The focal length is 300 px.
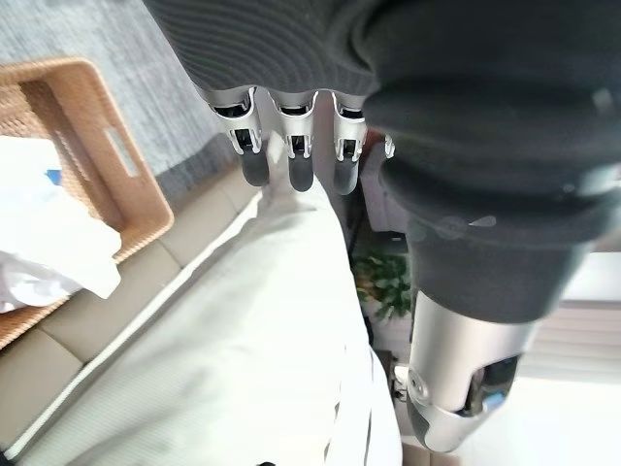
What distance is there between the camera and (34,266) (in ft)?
1.25

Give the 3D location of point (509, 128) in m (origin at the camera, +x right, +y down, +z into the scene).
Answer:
(0.028, -0.018, 0.044)

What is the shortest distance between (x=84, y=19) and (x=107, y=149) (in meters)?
0.38

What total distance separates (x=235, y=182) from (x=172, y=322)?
41.8cm

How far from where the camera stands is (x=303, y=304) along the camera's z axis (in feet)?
2.20

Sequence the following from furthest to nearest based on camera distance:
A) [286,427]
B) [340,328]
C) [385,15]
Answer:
[340,328], [286,427], [385,15]

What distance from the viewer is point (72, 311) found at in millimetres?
442

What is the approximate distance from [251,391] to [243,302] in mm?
152

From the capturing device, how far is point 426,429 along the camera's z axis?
8.5 centimetres

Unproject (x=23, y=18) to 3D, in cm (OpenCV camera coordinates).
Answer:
(-55.6, -43.7, 55.6)

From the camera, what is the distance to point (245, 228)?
756 millimetres

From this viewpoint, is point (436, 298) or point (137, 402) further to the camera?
point (137, 402)

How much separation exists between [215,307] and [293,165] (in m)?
0.43

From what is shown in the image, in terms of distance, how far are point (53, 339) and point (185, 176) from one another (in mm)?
606

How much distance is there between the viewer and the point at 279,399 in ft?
1.77

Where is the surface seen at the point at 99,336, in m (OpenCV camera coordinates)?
(-0.326, 0.129, 0.454)

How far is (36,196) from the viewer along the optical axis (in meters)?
0.39

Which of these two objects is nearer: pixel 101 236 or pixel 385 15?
pixel 385 15

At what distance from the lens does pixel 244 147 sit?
0.14m

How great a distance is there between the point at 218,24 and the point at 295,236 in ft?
2.22

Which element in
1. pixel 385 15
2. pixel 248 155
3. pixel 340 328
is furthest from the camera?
pixel 340 328

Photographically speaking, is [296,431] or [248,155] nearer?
[248,155]

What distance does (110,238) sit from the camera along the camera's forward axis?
47.0 centimetres
